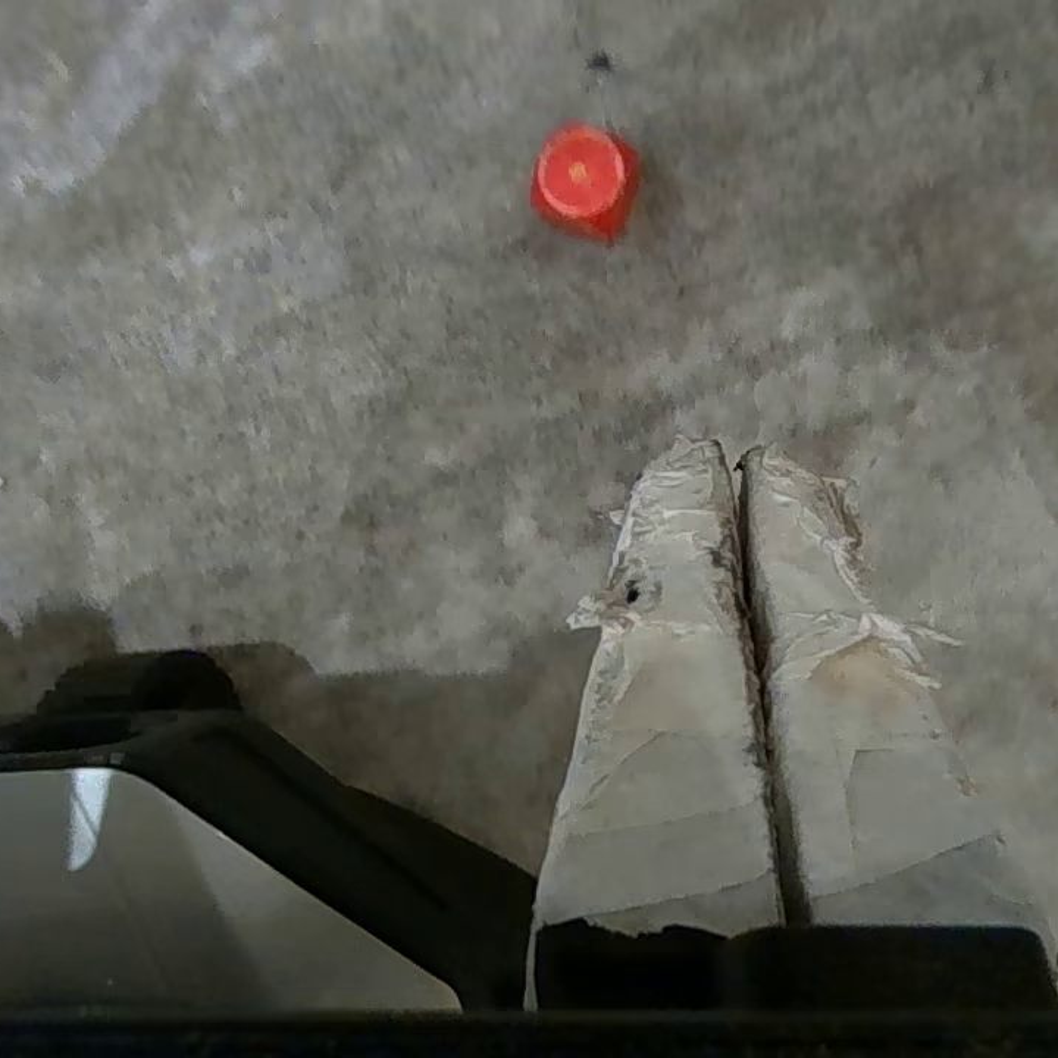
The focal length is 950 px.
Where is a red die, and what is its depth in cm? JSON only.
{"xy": [585, 180], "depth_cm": 51.3}
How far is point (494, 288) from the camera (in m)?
0.57
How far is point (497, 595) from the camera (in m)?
0.59
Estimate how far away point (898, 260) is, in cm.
55.1
